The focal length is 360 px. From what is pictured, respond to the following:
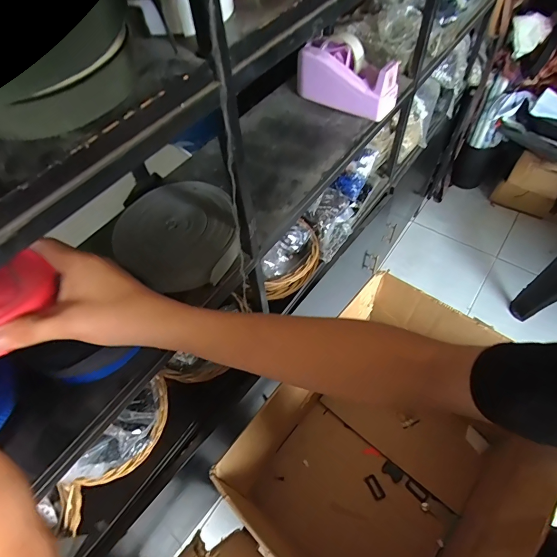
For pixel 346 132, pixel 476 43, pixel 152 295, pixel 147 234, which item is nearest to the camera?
pixel 152 295

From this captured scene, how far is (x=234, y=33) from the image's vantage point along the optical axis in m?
0.341

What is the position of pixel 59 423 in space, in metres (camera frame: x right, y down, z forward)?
(-0.246, 0.162, 0.404)

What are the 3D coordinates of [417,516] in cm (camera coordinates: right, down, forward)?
(27.7, 47.4, 71.7)

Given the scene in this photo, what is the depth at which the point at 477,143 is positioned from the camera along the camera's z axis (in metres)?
1.721

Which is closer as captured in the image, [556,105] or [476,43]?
[476,43]

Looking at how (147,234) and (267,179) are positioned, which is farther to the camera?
(267,179)

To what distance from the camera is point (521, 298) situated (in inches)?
55.24

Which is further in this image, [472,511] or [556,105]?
[556,105]

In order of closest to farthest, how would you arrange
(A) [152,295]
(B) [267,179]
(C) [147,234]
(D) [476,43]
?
(A) [152,295]
(C) [147,234]
(B) [267,179]
(D) [476,43]

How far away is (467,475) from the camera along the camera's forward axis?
71.9 cm

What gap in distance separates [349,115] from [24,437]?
0.714 m

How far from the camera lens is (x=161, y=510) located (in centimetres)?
114.2

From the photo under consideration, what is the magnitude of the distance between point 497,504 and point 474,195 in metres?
1.719

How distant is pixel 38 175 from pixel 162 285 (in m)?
0.250

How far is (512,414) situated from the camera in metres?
0.249

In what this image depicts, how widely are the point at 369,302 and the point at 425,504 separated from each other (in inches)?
16.91

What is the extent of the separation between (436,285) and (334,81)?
124.9 cm

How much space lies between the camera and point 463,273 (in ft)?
5.368

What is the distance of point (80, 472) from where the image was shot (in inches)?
19.93

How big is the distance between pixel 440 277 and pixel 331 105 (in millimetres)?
1206

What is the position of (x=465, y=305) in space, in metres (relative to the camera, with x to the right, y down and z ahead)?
(0.807, 0.118, 1.557)

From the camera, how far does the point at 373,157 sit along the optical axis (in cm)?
85.8
